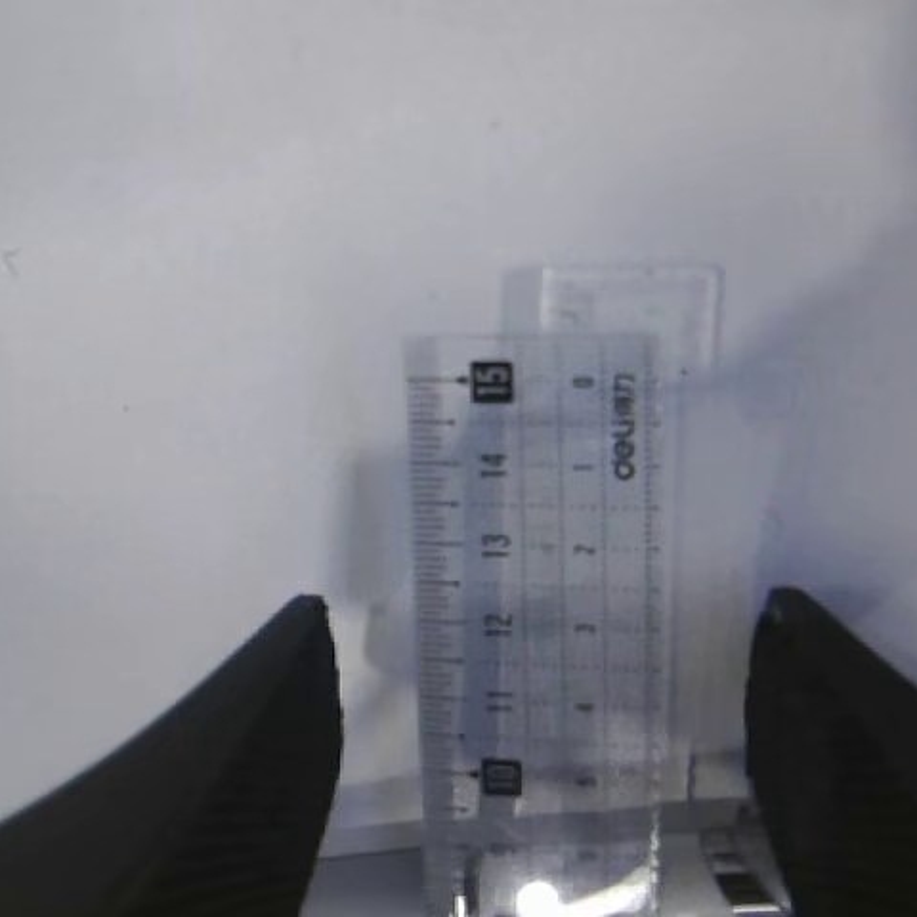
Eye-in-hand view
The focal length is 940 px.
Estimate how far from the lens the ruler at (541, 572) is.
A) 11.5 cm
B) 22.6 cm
A) 11.5 cm

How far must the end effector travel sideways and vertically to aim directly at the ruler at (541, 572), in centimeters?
Right 0.0 cm / up 0.9 cm.

